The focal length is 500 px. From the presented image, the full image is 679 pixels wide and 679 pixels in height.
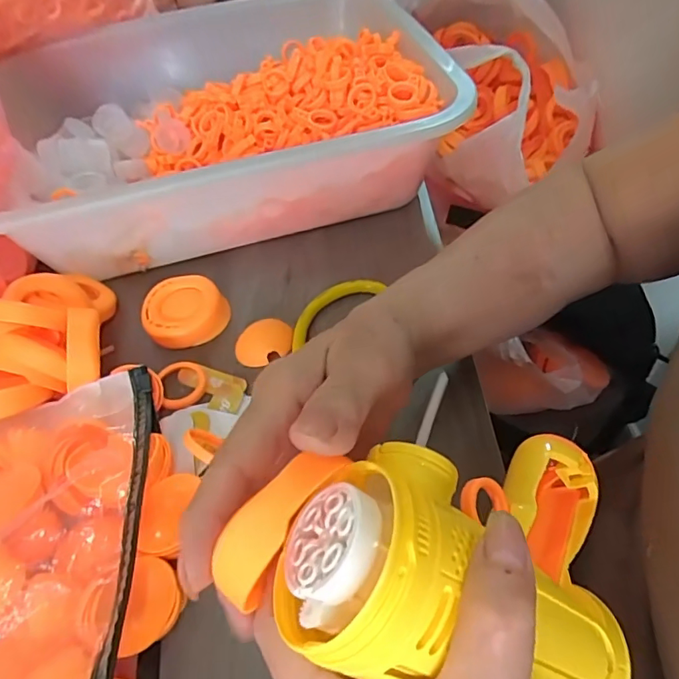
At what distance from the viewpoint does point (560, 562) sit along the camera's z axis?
0.685 ft

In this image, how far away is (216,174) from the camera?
329 millimetres

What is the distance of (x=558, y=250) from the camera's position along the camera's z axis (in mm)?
282

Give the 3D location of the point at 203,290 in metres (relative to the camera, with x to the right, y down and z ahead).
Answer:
(-0.099, -0.035, 0.373)

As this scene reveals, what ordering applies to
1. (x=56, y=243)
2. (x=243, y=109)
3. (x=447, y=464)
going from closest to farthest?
(x=447, y=464) → (x=56, y=243) → (x=243, y=109)

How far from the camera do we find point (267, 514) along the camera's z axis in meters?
0.145

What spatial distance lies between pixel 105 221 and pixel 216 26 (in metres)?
0.304

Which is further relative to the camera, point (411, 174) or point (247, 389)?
point (411, 174)

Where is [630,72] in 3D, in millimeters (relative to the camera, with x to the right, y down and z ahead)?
(328, -299, 573)

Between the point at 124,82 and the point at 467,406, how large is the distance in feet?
1.527

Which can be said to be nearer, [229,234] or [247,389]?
[247,389]

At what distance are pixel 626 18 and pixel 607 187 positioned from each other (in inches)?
15.66

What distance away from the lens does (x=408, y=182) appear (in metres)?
0.411

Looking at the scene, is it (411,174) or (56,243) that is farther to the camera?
(411,174)

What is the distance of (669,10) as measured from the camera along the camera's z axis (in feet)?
1.740

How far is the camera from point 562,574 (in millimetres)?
205

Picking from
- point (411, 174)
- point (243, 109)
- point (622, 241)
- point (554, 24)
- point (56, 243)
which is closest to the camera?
point (622, 241)

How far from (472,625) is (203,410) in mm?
231

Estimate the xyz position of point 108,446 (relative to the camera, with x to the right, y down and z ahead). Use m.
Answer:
(-0.127, 0.059, 0.276)

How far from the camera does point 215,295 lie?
373 mm

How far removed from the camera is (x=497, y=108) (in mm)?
732

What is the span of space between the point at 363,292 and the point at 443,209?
0.388 m

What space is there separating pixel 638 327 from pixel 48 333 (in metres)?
0.591
